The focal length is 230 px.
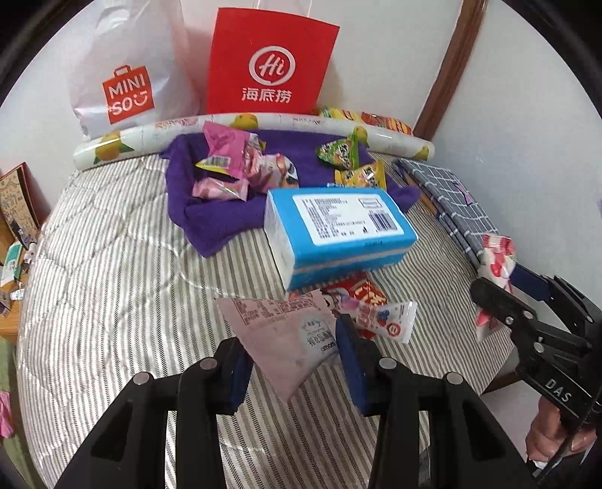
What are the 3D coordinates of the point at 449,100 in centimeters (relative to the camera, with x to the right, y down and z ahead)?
(51.4, -54.1, 50.6)

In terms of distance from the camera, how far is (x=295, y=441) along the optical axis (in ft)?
0.477

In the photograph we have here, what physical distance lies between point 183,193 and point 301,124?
276 mm

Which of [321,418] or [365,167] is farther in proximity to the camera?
[365,167]

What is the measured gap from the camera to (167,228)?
0.241 m

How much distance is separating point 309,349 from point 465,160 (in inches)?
31.20

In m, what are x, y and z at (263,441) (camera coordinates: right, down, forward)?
(-0.027, 0.143, 0.141)

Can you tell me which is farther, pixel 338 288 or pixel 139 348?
pixel 338 288

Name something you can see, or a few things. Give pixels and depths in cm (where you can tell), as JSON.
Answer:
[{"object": "pale pink snack packet", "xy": [285, 331], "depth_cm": 10.1}, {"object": "purple towel", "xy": [225, 210], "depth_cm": 22.7}, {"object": "lemon-print roll", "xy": [150, 138], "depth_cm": 28.7}, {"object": "white Miniso bag", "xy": [127, 82]}, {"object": "blue tissue pack", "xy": [338, 233], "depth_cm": 20.8}, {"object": "striped table", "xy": [112, 282], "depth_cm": 18.4}]

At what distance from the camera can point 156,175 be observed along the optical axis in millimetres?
292

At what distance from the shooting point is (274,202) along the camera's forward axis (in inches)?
8.53

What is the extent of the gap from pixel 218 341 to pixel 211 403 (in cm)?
12.9

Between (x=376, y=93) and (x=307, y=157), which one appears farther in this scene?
(x=376, y=93)

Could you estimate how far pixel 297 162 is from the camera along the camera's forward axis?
37.4 cm

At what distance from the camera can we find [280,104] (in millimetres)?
382

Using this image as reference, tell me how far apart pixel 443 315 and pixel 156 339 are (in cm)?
32.7

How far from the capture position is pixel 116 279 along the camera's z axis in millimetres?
187

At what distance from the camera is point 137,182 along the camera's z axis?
0.274 metres
